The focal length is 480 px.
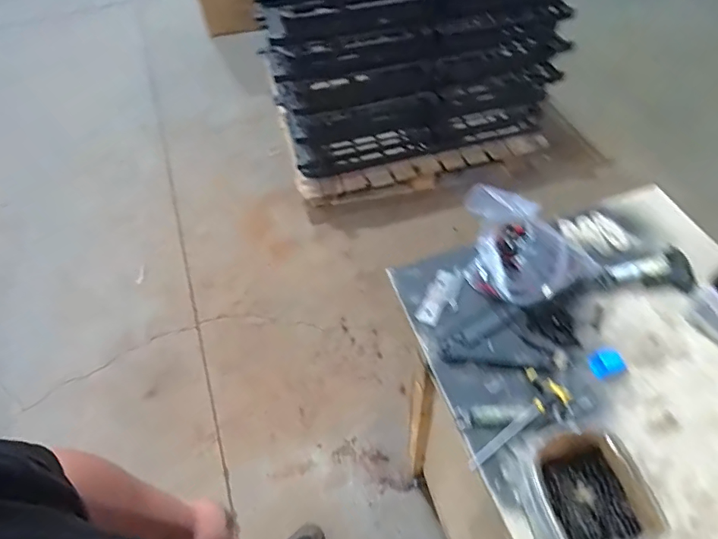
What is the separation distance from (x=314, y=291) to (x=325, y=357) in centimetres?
30.6

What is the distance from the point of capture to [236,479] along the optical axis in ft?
4.721

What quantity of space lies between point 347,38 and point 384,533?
1.605 meters

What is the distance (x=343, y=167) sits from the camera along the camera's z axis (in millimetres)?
2082

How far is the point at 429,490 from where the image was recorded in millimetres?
1360

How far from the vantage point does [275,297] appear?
1879 mm

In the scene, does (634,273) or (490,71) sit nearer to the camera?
(634,273)

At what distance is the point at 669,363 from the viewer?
0.807 m

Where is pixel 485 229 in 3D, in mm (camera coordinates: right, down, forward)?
(234, -74, 888)

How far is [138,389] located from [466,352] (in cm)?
124.9

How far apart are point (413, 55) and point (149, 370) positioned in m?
1.498

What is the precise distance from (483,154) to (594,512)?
71.01 inches

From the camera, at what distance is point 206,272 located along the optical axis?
1.920 metres

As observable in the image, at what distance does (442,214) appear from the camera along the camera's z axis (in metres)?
2.071

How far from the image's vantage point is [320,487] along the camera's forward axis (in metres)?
1.411

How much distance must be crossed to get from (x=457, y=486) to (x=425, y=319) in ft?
2.196

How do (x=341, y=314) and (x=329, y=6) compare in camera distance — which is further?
(x=341, y=314)

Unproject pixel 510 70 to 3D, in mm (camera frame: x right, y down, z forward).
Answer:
(642, -842, 2038)

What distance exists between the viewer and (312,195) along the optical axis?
205.0cm

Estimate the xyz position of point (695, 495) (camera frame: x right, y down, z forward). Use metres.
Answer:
(0.477, 0.320, 0.680)

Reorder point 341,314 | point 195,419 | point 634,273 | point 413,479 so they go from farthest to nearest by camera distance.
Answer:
point 341,314
point 195,419
point 413,479
point 634,273

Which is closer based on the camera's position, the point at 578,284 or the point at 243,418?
the point at 578,284

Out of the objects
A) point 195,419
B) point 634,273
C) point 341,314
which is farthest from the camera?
point 341,314
